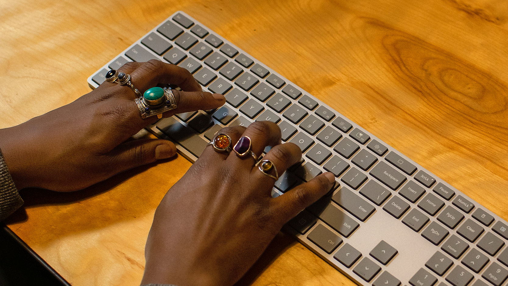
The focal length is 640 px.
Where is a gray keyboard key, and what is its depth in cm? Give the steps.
Location: (353, 204)
Opposite edges: (336, 193), (370, 214)
Size in pixels = √((370 − 336)² + (214 − 193)²) = 40 px
True size ≈ 3.2 cm
Distance = focal length × true size / size in pixels = 640 × 3.2 / 40 = 51.2 cm
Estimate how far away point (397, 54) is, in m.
0.602
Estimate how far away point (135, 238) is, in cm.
50.9
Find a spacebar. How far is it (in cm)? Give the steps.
Location: (183, 135)
Opposite edges: (159, 120), (203, 149)
Size in pixels = √((203 − 159)² + (149 − 120)²) = 53 px
True size ≈ 4.6 cm
Distance = focal length × true size / size in pixels = 640 × 4.6 / 53 = 55.5 cm
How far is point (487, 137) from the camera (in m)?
0.548
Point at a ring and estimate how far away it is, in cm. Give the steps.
Location: (156, 102)
Opposite edges: (137, 107), (174, 97)
Size in pixels = √((174 − 137)² + (107 − 97)²) = 38 px
True size ≈ 3.1 cm
Distance = focal length × true size / size in pixels = 640 × 3.1 / 38 = 52.2 cm
